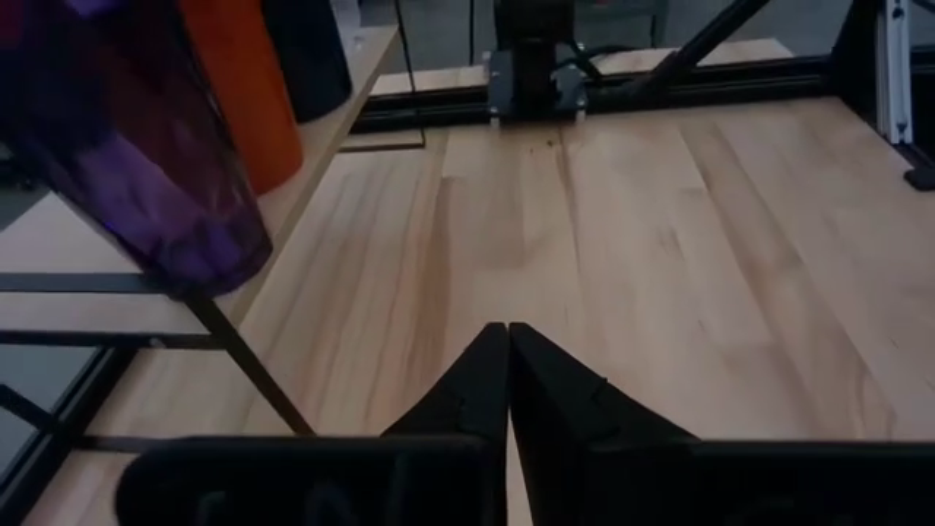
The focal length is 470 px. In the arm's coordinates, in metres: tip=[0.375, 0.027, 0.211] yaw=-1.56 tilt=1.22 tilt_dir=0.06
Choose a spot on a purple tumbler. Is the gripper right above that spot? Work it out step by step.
Purple tumbler: pixel (111, 123)
Going straight down, the gripper lands: below the image
Error right in the image ≈ -0.145 m
Error up in the image ≈ 0.100 m
Image right, in the arm's axes = (cos(yaw), sin(yaw)) = (cos(-1.56), sin(-1.56)) = (0.011, -1.000)
Image up, in the arm's axes = (-sin(yaw), cos(yaw)) = (1.000, 0.011)
Move = error right × image right + error up × image up = -0.145 × (0.011, -1.000) + 0.100 × (1.000, 0.011) = (0.098, 0.146) m
New position = tip + move = (0.375, 0.027) + (0.098, 0.146) = (0.473, 0.173) m
Distance to move = √(0.098² + 0.146²) = 0.176 m
Lined up (within 0.02 m)? 0.176 ≥ 0.02, so no
